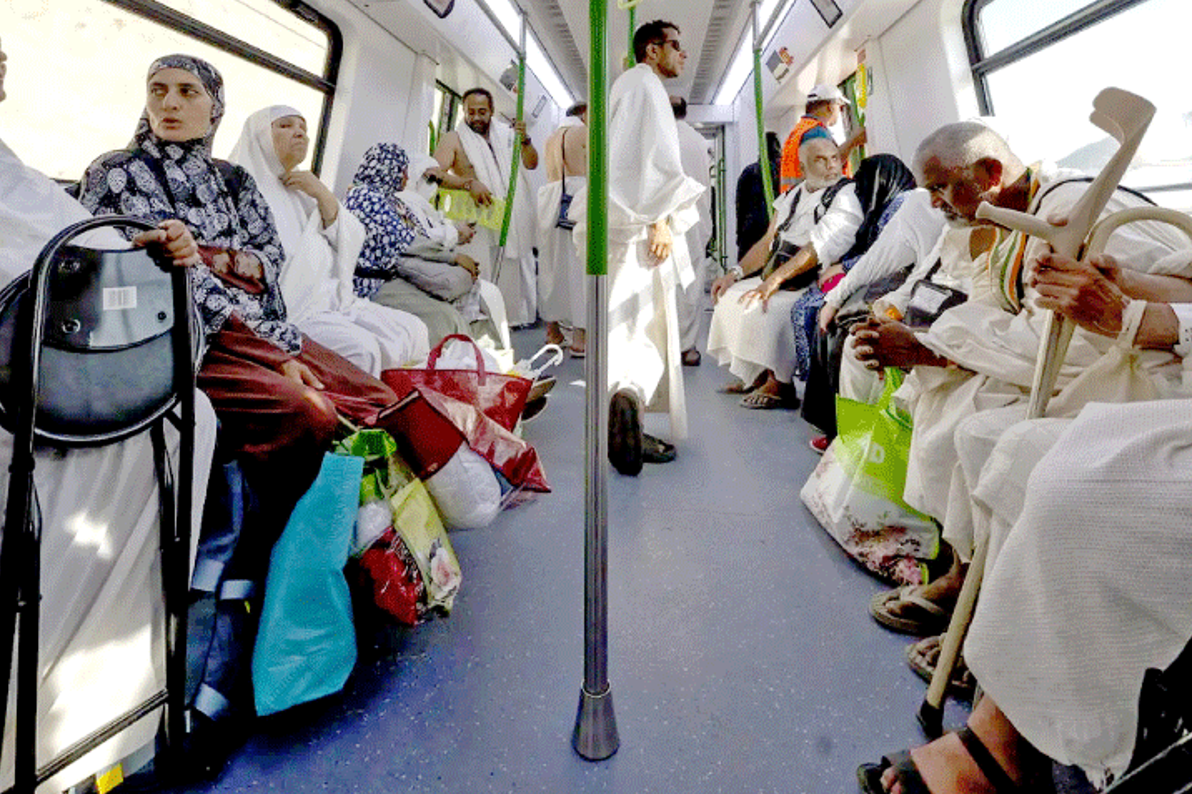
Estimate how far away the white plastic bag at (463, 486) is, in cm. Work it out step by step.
Endpoints: (441, 467), (494, 520)
Physical span: about 18.6 cm
Apparent span = sqrt((494 - 441)^2 + (520 - 467)^2) = 75 px
Focal length: about 680 px
Depth = focal length * physical span / apparent span = 680 * 18.6 / 75 = 168.6 cm
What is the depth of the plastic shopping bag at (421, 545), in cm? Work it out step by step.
Endpoints: (401, 487), (452, 609)
Physical span: about 30.8 cm
Apparent span = sqrt((452 - 401)^2 + (609 - 487)^2) = 132 px
Depth = focal length * physical span / apparent span = 680 * 30.8 / 132 = 158.7 cm
